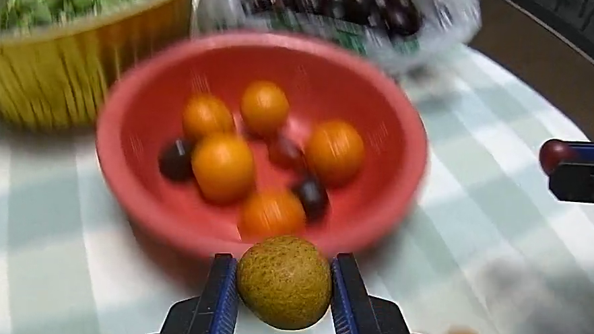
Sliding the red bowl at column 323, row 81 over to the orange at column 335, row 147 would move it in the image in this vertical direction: down.
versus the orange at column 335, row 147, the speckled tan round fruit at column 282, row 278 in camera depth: closer
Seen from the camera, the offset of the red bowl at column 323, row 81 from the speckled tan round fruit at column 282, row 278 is 1.2 inches right, 3.6 inches up and 7.8 inches forward.
